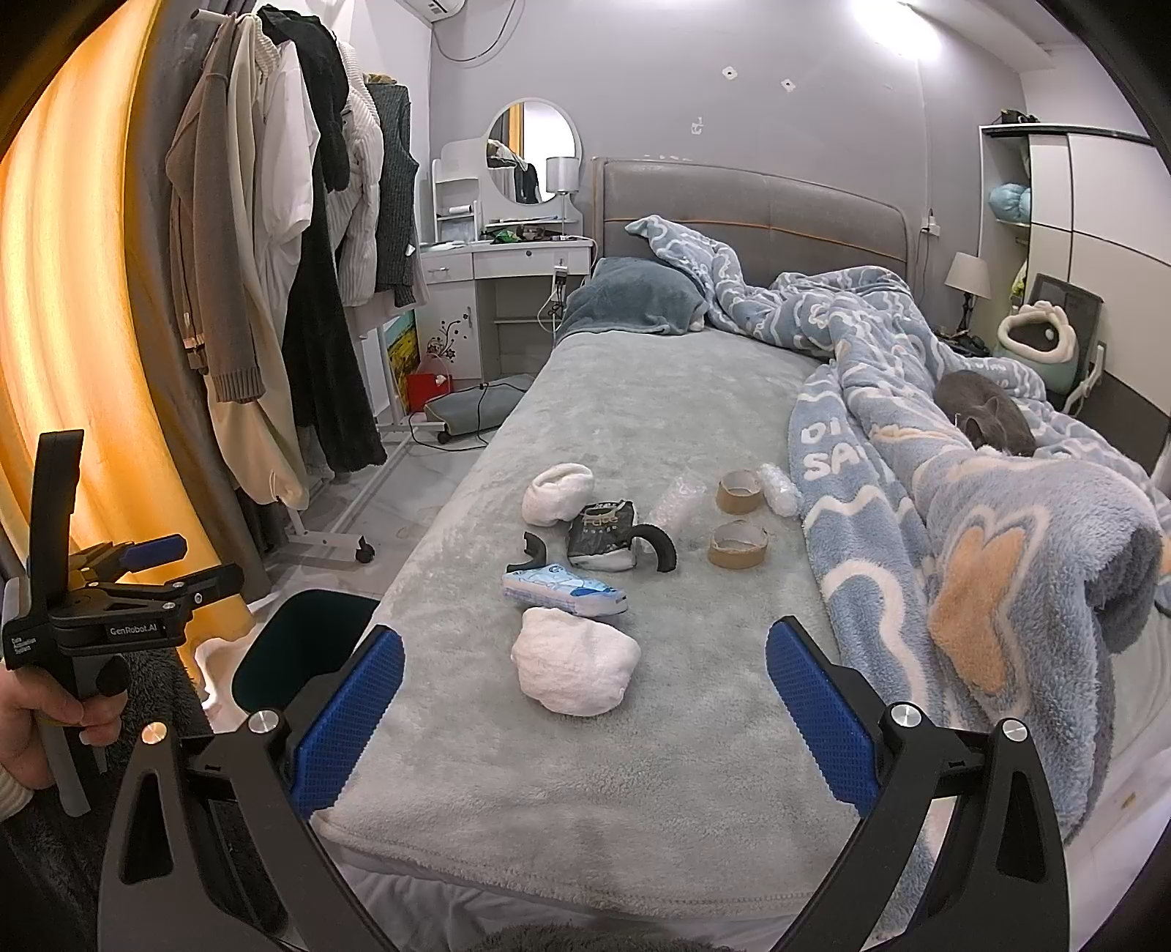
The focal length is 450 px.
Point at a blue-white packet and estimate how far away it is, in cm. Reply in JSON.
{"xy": [564, 590], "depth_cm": 27.4}
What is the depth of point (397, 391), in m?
1.672
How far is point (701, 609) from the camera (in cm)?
31.5
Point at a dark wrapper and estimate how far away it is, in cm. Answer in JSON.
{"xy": [604, 543], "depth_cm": 36.2}
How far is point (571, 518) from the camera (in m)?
0.393
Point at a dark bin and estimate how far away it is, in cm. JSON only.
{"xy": [308, 652], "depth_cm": 54.9}
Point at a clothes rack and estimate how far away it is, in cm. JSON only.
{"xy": [293, 294], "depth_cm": 66.1}
